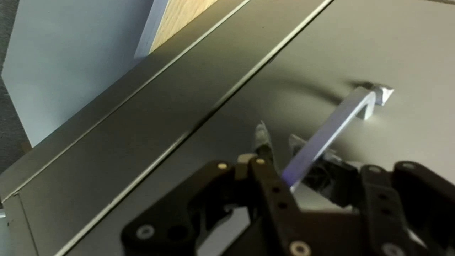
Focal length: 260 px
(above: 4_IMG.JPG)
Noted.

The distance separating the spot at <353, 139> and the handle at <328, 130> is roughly 4.0 cm.
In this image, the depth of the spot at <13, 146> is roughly 105.8 cm.
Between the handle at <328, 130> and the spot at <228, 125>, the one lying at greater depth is the spot at <228, 125>.
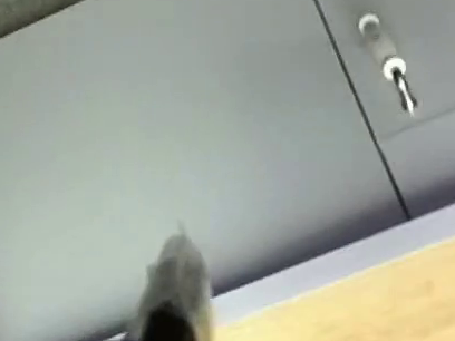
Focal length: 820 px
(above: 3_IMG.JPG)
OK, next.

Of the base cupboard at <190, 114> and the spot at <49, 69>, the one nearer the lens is the base cupboard at <190, 114>.
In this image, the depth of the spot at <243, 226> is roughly 61.8 cm.
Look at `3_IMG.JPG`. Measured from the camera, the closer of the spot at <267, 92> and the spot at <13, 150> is the spot at <267, 92>.
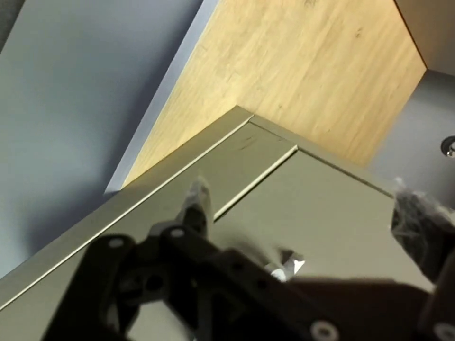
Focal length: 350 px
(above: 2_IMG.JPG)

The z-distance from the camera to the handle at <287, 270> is 30.4 cm.
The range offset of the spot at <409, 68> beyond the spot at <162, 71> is 35.9 cm.
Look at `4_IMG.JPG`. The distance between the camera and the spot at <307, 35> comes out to 24.3 cm.
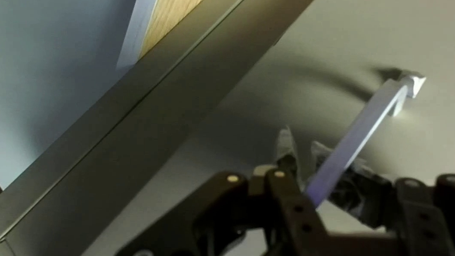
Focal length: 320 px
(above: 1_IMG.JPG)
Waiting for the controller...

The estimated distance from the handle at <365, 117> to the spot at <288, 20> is 16.3 cm.
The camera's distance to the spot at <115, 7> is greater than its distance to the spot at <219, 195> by 22.8 cm.
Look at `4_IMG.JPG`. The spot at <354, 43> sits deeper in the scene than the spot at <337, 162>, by 9.0 cm.
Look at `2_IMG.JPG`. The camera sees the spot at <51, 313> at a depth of 33.2 cm.
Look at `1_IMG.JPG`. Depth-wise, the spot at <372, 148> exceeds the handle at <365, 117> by 3.6 cm.
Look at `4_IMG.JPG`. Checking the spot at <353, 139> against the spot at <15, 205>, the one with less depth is the spot at <353, 139>.
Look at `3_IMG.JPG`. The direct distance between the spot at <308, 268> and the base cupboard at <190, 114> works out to 34.0 cm.
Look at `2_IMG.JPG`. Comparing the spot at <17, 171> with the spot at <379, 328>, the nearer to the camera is the spot at <379, 328>.
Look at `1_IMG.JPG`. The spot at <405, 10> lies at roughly 24.4 cm from the camera.
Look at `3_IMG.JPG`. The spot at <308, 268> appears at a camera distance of 50.5 cm.
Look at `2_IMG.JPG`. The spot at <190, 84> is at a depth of 42.9 cm.
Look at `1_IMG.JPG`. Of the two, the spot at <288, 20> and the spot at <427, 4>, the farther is the spot at <288, 20>.
